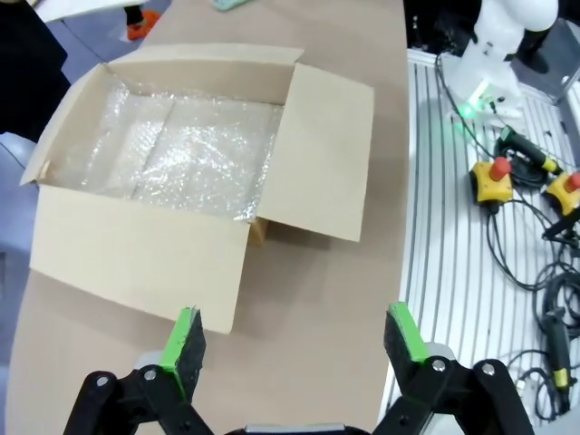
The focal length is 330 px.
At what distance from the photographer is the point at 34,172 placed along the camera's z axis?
40.6 centimetres

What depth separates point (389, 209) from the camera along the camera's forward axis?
469 millimetres

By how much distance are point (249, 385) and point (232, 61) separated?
472 millimetres

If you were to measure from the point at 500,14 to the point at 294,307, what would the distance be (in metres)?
0.74

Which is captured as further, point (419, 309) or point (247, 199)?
point (419, 309)

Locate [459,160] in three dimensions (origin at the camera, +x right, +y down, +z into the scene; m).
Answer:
(0.389, -0.141, 0.674)

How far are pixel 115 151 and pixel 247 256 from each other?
12.13 inches

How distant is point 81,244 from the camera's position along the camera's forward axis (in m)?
0.38

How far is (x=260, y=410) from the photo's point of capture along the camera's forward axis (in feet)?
1.22

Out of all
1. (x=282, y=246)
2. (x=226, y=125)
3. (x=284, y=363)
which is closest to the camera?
(x=284, y=363)

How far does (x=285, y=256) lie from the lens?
1.471ft

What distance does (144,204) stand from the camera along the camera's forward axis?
0.38 meters

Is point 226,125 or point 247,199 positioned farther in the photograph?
point 226,125

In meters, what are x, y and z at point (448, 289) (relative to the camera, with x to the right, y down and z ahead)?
(0.300, 0.127, 0.563)

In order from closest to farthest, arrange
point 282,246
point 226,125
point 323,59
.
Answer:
point 282,246 < point 226,125 < point 323,59

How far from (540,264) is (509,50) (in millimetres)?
489

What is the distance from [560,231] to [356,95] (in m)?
0.47

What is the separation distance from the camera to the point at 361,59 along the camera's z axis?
0.59 metres

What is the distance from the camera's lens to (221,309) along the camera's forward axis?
353mm

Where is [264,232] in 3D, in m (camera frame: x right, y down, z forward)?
(-0.034, 0.013, 0.438)

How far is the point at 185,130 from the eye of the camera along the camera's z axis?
524 millimetres

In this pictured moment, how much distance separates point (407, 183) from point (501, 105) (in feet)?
1.58

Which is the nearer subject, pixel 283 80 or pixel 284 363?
pixel 284 363
